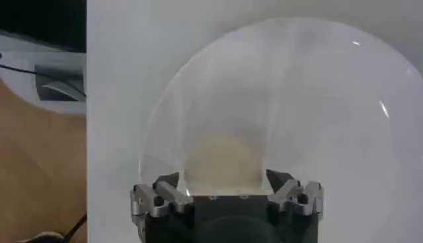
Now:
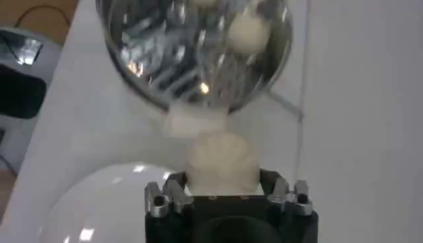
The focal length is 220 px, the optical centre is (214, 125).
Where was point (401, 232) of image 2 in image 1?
out of view
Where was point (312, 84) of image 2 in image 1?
out of view
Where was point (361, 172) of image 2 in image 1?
out of view
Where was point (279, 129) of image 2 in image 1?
out of view
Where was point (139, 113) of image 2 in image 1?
out of view
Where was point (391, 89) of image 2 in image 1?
out of view
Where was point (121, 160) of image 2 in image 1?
[251, 21]
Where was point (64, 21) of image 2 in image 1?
out of view
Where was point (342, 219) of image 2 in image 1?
out of view
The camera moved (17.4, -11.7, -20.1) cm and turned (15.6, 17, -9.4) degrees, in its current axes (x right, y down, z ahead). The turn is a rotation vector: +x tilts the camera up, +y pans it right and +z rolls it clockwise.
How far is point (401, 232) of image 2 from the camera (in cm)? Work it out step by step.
Same point in image 1: out of view, so can't triangulate
Depth: about 60.3 cm
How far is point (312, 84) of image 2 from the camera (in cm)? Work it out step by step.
Same point in image 1: out of view, so can't triangulate
Depth: about 61.9 cm
